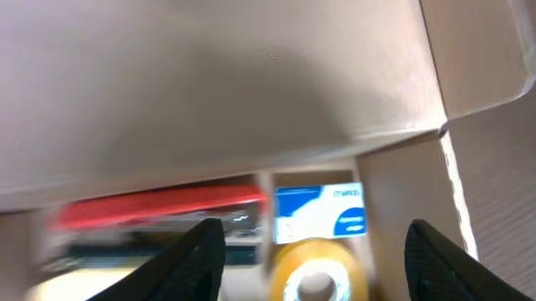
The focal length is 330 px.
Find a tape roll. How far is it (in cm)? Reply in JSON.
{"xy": [308, 256], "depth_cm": 17.6}
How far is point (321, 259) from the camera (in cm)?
17.6
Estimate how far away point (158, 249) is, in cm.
15.8
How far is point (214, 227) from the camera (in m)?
0.087
